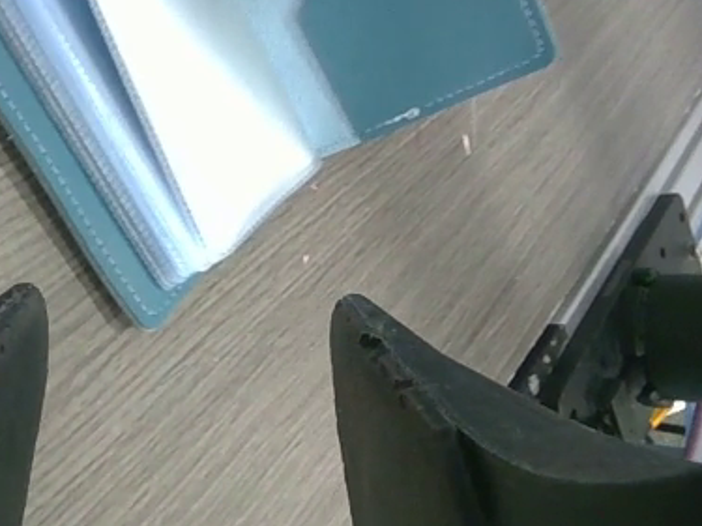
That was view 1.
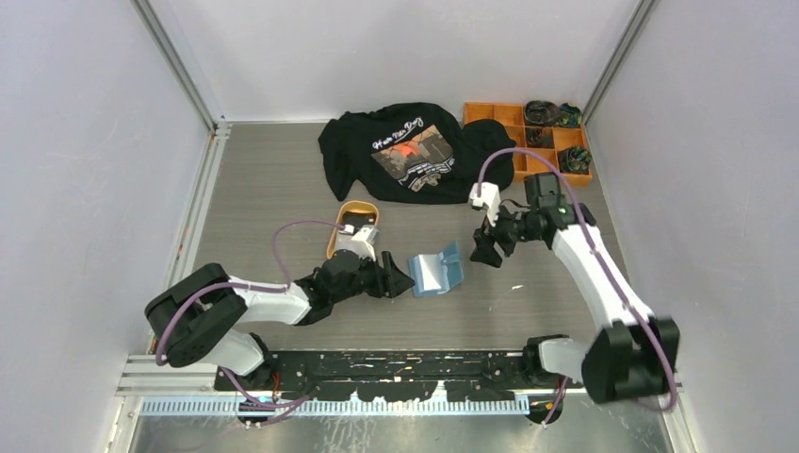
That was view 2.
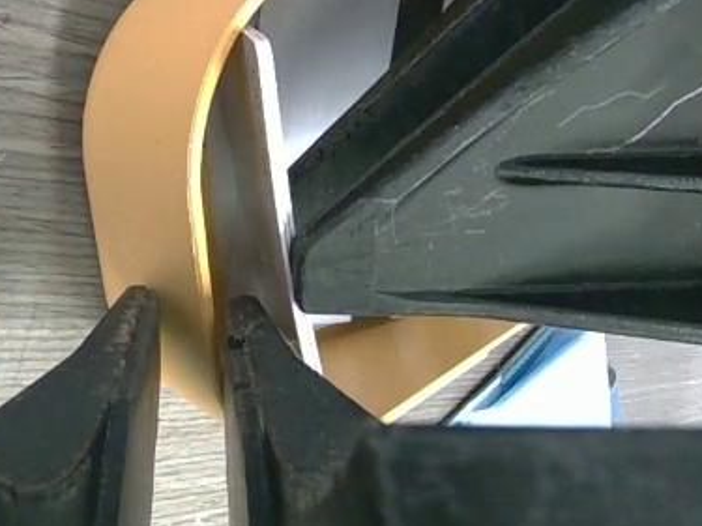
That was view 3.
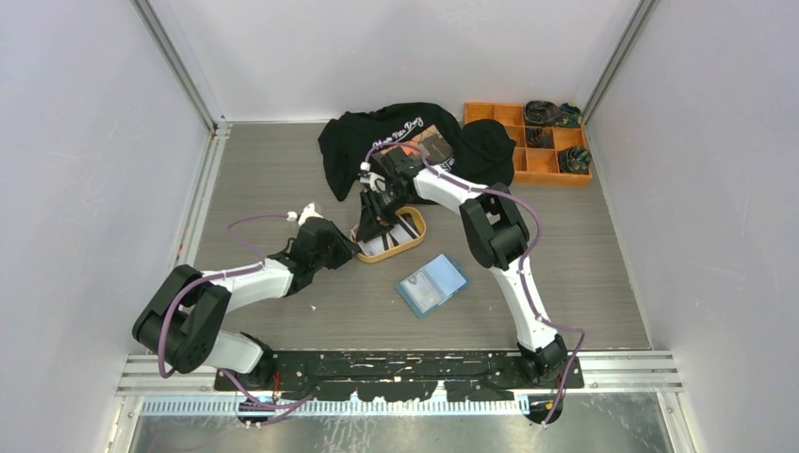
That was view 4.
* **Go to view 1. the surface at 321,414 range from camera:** 26 cm
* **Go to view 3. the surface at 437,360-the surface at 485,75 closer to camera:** the surface at 485,75
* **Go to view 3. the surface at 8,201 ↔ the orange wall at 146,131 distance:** 4 cm
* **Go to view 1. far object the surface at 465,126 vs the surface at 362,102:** the surface at 465,126
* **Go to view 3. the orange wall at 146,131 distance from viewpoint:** 13 cm
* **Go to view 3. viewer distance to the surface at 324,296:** 13 cm
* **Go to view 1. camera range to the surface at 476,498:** 8 cm
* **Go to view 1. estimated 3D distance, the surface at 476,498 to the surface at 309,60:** 18 cm
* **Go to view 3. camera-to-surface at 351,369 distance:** 19 cm
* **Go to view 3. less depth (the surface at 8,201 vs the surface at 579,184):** the surface at 579,184
